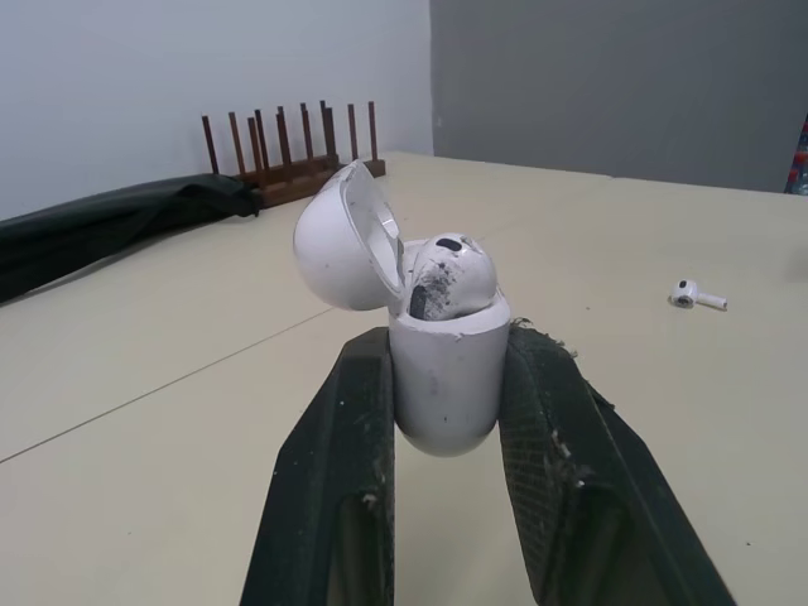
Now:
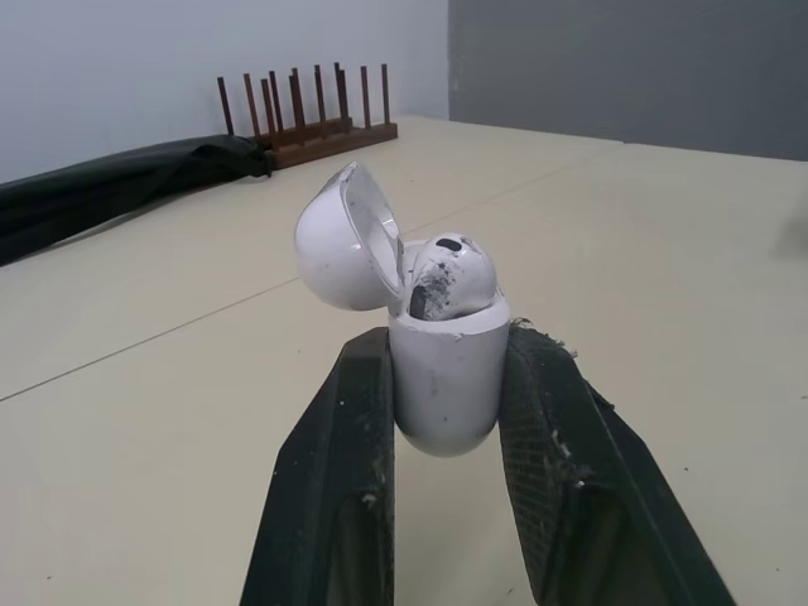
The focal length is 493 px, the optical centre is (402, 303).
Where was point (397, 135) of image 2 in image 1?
[384, 172]
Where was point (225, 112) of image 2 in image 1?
[210, 152]
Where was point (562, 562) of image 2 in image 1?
on the gripper
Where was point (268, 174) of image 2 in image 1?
[255, 213]
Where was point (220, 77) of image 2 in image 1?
[205, 116]
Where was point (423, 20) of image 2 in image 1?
[407, 59]
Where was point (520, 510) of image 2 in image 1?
on the gripper
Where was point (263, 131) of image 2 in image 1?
[249, 170]
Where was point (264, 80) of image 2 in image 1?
[250, 118]
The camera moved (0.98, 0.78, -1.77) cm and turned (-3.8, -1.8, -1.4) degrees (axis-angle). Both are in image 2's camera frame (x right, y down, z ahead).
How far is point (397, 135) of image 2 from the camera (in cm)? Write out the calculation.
In image 1: (384, 172)
Lens distortion: small
Without the rotation = (384, 172) rotated by (3.8, 1.8, 1.4) degrees = (403, 136)
Disparity in x = 403 - 397 = 6 px, too small to triangulate
Depth by eye ≈ 69.5 cm
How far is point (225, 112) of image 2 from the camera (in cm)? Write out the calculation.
In image 1: (210, 152)
Lens distortion: small
Without the rotation = (210, 152) rotated by (3.8, 1.8, 1.4) degrees = (228, 113)
Disparity in x = 228 - 225 = 3 px, too small to triangulate
Depth by eye ≈ 62.3 cm
